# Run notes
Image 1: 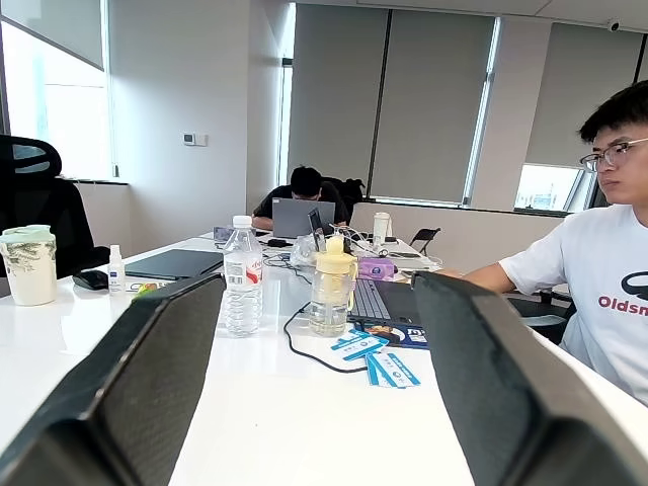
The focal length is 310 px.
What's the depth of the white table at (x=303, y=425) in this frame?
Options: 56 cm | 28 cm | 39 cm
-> 39 cm
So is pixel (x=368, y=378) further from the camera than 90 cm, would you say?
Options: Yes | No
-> No
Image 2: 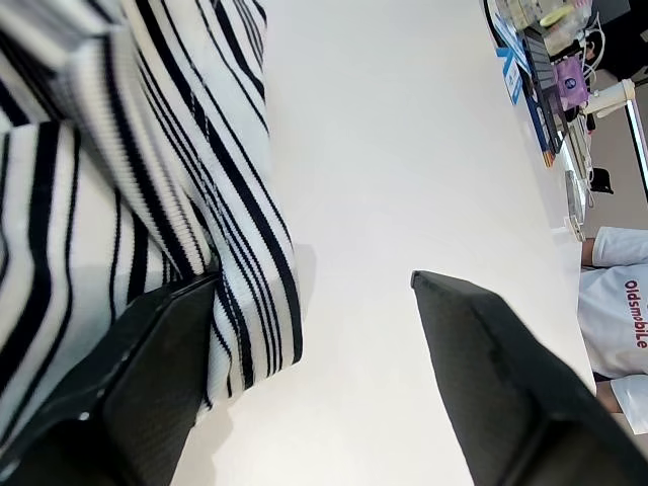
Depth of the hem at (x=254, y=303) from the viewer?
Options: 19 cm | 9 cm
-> 9 cm
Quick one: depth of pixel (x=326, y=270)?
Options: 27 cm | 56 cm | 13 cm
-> 13 cm
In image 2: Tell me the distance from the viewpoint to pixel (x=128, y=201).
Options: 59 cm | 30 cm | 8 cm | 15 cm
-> 8 cm
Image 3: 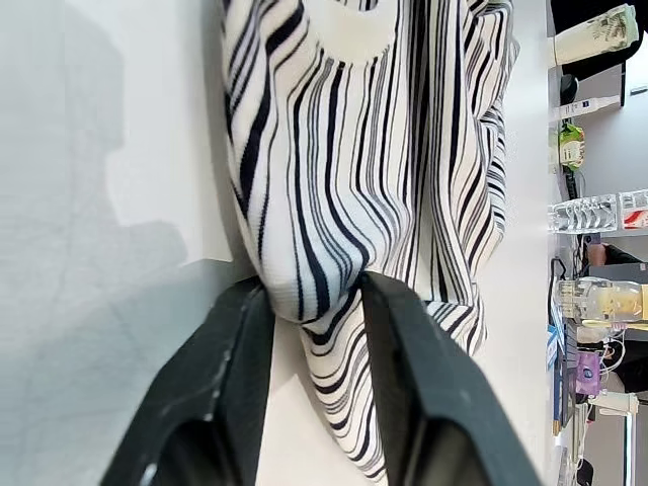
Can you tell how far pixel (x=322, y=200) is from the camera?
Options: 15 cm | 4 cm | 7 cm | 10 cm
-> 10 cm
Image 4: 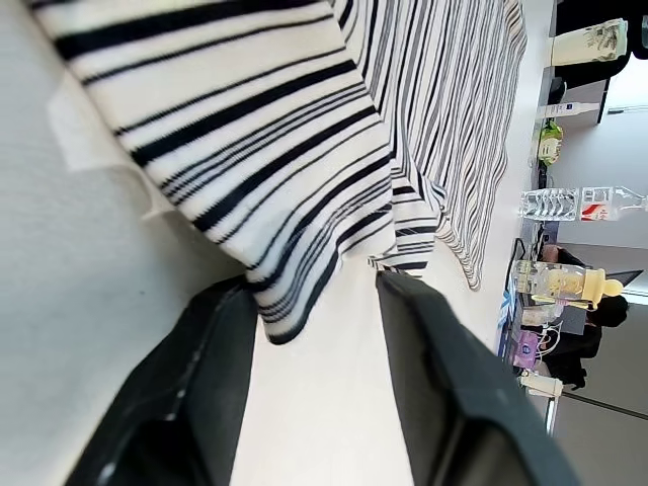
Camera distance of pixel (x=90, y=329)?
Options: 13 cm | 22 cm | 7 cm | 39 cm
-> 7 cm
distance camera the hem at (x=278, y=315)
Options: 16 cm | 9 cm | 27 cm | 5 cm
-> 9 cm
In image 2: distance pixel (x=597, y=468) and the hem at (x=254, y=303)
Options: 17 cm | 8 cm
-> 8 cm
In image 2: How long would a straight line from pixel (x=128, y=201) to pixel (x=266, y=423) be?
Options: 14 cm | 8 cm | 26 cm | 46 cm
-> 8 cm
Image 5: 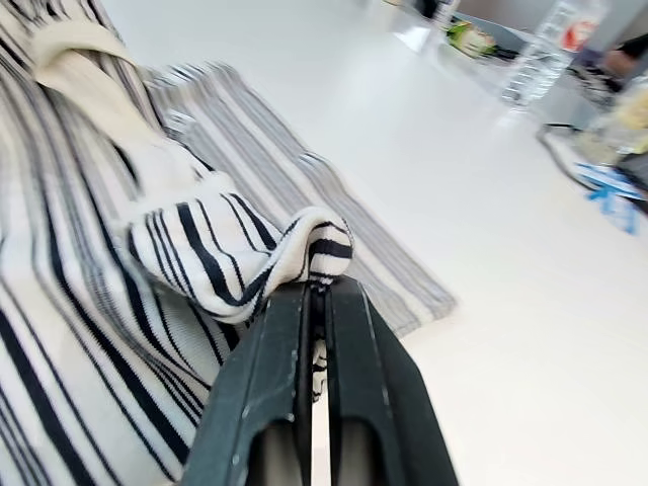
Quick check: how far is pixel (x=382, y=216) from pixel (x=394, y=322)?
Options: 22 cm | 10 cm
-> 10 cm
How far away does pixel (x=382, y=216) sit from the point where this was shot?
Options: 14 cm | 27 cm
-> 27 cm
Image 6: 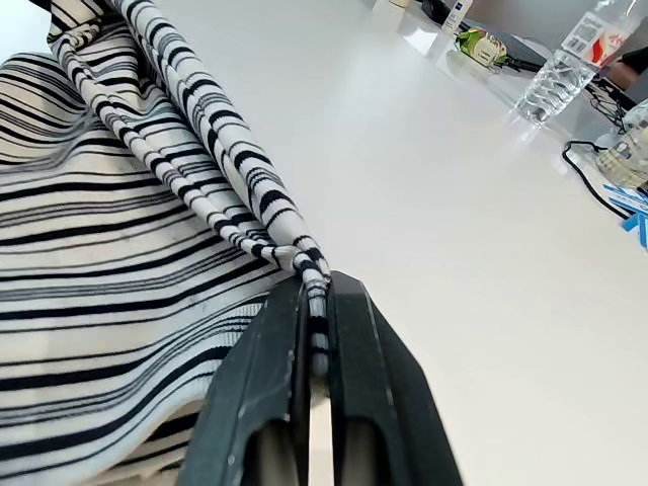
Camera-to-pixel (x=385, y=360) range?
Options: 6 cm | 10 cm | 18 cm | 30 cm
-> 6 cm
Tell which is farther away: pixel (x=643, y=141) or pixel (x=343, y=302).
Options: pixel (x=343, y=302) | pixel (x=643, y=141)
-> pixel (x=643, y=141)
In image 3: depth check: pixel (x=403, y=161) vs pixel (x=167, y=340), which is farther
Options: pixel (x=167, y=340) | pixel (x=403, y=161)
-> pixel (x=403, y=161)
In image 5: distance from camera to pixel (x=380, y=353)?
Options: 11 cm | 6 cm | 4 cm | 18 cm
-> 6 cm
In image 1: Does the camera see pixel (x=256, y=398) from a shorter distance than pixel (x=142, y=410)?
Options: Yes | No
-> No
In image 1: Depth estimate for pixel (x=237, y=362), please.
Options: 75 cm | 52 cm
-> 52 cm
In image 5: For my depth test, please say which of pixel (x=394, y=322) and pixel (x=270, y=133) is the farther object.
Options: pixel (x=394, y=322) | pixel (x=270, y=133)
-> pixel (x=270, y=133)
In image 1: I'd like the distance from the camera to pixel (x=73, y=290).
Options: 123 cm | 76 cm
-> 76 cm
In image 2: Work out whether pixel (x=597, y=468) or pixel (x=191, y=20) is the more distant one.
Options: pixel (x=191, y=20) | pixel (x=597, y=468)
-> pixel (x=191, y=20)
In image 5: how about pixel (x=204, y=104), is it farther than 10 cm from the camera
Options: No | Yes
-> Yes
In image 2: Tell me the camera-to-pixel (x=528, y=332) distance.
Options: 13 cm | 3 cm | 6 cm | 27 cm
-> 6 cm
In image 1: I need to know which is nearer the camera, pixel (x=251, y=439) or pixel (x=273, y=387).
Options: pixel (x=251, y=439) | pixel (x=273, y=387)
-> pixel (x=251, y=439)
